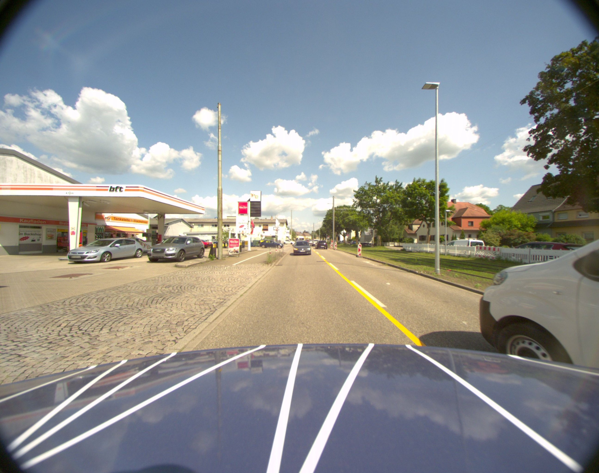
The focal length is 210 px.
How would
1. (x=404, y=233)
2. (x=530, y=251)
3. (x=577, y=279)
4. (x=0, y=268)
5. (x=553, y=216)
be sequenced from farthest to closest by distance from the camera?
1. (x=404, y=233)
2. (x=553, y=216)
3. (x=530, y=251)
4. (x=0, y=268)
5. (x=577, y=279)

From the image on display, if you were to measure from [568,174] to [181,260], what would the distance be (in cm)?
2314

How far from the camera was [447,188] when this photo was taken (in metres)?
25.0

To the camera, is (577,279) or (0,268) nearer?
(577,279)

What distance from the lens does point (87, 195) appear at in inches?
545

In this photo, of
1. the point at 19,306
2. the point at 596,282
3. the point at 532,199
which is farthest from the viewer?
the point at 532,199

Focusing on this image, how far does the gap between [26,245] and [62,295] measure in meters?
19.5

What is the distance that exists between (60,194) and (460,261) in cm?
3003

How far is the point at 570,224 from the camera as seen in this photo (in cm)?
2584

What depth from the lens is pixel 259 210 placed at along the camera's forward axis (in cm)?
2572

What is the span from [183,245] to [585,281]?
69.0 feet

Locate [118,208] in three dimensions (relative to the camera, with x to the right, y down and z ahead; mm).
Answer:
(-16460, -2742, 19024)

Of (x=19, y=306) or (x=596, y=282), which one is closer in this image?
(x=19, y=306)

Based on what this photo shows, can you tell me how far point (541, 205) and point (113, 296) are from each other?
4743cm

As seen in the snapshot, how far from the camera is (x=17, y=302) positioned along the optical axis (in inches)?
211

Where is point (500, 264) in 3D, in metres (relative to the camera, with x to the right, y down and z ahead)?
(14.13, 1.78, 14.85)

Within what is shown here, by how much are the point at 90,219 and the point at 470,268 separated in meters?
34.8

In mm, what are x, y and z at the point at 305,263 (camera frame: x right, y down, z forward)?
(335, 1793, 15215)

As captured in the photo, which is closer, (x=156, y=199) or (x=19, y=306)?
(x=19, y=306)

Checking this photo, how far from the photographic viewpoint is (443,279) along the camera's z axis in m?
9.18

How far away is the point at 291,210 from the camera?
76847 mm

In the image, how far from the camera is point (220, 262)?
45.8 feet

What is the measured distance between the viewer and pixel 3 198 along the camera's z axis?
14363 millimetres
